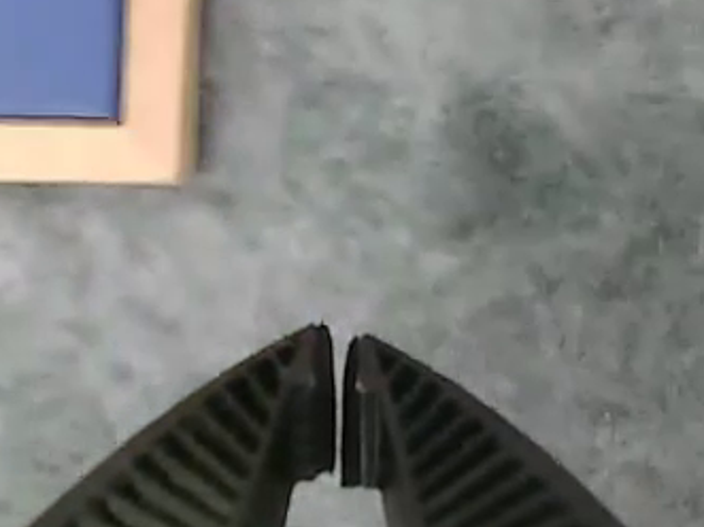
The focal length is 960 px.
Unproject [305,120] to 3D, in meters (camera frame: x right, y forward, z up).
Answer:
(-0.008, 0.164, 0.025)

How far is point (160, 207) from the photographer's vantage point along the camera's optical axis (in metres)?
0.167

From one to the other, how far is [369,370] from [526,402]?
51 mm

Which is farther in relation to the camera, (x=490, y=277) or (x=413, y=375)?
(x=490, y=277)

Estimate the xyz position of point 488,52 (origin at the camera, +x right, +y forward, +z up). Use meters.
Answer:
(0.023, 0.160, 0.036)

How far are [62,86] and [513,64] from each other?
0.248ft

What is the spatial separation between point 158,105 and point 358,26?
0.036 metres

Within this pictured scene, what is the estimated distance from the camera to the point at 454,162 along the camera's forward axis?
0.162m

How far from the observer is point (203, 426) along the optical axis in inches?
4.21

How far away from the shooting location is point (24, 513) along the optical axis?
0.171 meters

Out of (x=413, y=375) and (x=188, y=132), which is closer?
(x=413, y=375)

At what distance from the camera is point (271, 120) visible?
16.5cm

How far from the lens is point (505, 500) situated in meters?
0.098

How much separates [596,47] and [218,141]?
6.6cm

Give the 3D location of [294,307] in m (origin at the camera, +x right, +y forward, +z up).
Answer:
(-0.010, 0.166, -0.007)

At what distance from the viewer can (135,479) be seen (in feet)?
0.322

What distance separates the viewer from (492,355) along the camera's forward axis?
0.163 m

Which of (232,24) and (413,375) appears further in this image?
(232,24)

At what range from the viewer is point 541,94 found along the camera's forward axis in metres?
0.160

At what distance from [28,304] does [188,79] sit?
0.048m
